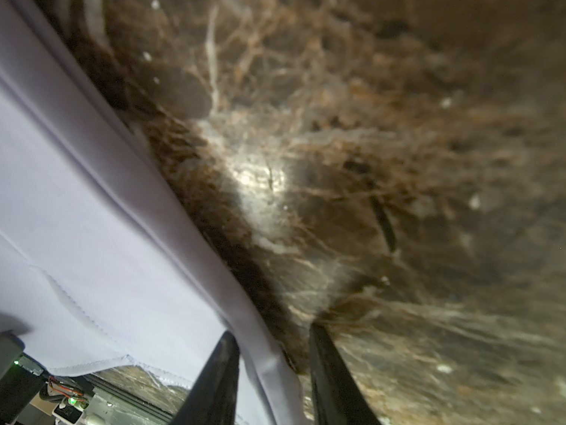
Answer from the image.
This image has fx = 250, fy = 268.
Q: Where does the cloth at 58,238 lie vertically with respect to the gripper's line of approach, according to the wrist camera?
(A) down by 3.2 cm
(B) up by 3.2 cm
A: (B)
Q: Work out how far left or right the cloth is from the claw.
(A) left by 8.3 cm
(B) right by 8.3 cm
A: (A)
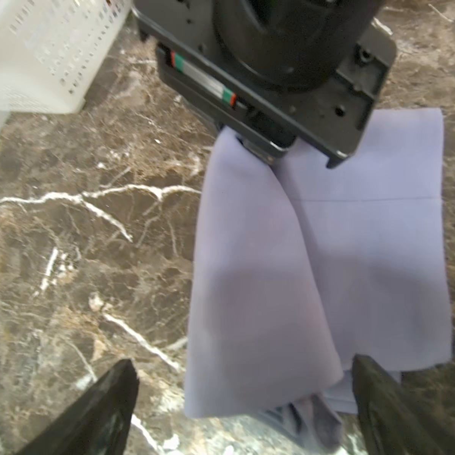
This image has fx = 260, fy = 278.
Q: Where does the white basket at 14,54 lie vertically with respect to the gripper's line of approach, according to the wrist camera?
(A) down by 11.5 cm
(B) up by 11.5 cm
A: (B)
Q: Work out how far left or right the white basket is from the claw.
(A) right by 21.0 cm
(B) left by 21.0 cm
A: (B)
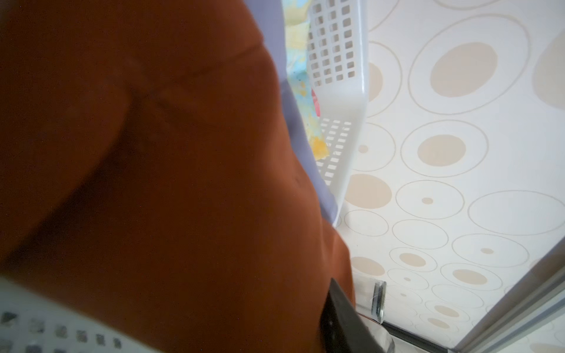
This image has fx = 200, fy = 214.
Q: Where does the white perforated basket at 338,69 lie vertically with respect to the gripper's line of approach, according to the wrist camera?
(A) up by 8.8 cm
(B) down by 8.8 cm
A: (A)
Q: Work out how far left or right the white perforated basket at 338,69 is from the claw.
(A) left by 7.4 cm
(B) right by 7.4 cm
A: (B)
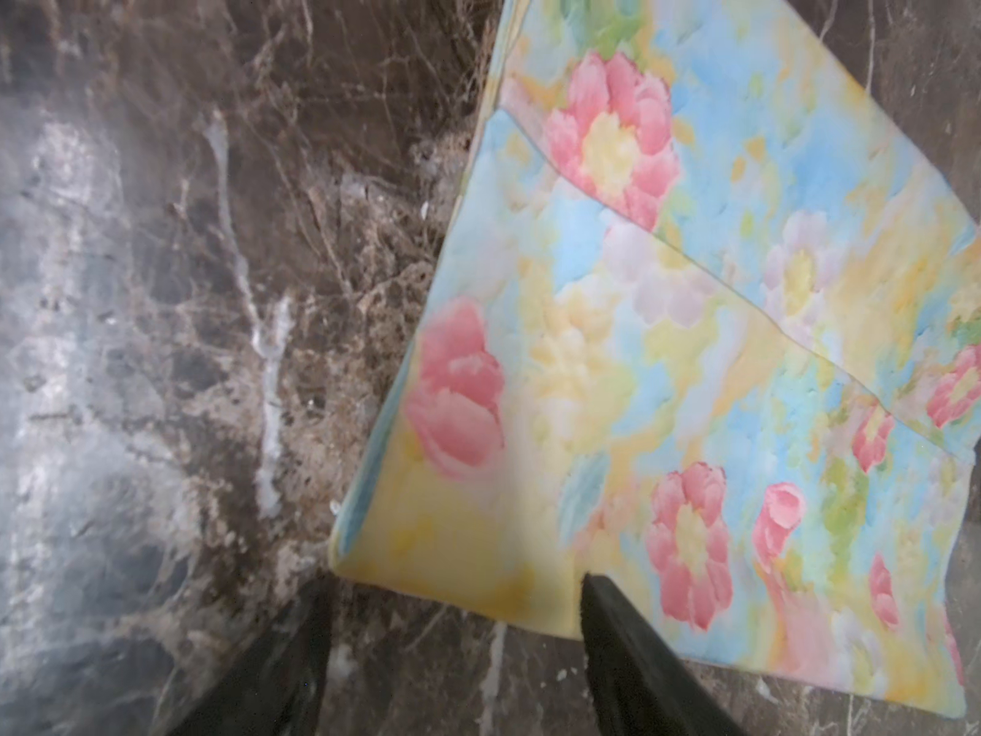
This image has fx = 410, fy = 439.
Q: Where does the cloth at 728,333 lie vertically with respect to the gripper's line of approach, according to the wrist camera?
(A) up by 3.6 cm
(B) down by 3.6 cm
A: (A)
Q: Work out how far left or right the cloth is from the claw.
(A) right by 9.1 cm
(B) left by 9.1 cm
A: (A)
